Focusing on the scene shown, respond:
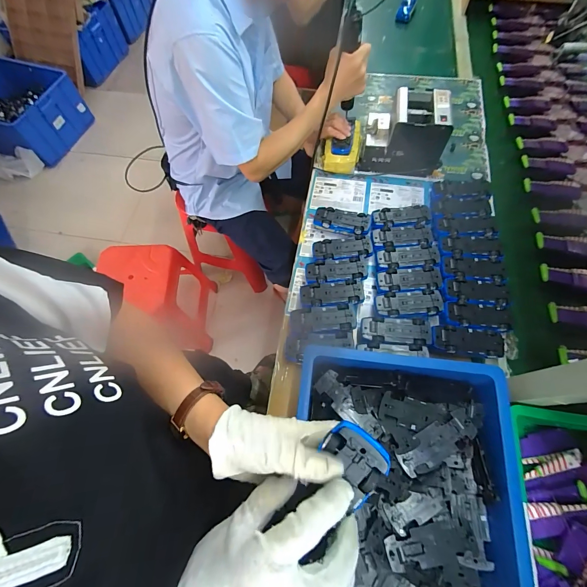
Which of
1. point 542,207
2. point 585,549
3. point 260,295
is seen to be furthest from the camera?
point 260,295

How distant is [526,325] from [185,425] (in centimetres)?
65.3

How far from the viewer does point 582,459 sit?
0.479m

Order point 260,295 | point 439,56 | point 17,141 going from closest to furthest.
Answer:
point 439,56 < point 260,295 < point 17,141

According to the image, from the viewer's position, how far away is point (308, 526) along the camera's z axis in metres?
0.215

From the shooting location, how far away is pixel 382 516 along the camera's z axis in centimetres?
46.2

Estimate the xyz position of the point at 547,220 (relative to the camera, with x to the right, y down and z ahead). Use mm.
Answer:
(580, -167, 684)

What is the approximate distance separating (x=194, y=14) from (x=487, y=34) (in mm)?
1064

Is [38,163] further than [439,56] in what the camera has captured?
Yes

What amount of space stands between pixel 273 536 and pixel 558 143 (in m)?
1.066

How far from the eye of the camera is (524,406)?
0.475 metres

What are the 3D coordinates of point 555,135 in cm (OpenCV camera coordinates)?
(69.5, -41.9, 79.6)

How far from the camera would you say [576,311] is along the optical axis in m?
0.597

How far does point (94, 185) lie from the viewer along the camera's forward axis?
196.6cm

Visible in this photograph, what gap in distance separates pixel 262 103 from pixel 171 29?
0.349 metres

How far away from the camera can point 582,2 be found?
48.5 cm

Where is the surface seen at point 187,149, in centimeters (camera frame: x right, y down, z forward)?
(-29.5, -40.3, 83.7)

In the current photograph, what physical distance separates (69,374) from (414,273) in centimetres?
58.8

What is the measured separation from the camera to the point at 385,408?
0.481 metres

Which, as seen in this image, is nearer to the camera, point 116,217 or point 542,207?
point 542,207

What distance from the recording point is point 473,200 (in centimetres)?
69.5

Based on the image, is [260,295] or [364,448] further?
[260,295]

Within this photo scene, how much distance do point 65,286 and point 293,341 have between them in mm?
375
